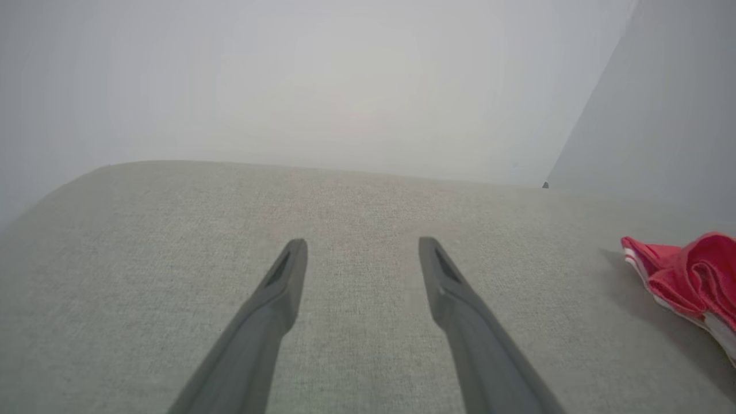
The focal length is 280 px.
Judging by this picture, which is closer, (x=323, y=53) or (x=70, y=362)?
(x=70, y=362)

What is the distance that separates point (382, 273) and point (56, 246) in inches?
11.19

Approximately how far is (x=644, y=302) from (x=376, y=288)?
238 mm

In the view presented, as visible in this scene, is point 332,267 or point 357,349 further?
point 332,267

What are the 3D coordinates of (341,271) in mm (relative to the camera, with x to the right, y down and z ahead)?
(-21, 60, 229)

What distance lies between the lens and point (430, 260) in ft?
0.29

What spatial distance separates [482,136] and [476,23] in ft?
0.77

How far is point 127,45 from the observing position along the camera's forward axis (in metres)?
0.50

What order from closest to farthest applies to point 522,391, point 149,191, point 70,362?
point 522,391 → point 70,362 → point 149,191

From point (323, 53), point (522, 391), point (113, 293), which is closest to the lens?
point (522, 391)

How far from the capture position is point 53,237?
9.47 inches

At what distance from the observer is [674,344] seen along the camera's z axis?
0.663ft

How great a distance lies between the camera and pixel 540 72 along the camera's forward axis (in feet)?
1.89

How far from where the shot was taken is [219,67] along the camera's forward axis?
534mm

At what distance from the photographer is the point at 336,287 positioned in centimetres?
21.5

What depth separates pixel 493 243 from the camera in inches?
10.91

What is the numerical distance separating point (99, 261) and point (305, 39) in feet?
1.53

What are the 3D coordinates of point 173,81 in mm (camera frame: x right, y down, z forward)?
(-380, -230, 542)

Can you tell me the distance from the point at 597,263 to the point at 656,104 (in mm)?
471

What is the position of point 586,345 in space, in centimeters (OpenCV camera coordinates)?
(15.8, 10.7, 19.4)

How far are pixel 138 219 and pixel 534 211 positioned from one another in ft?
1.43

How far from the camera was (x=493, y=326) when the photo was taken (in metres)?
0.07

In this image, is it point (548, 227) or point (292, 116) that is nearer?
point (548, 227)
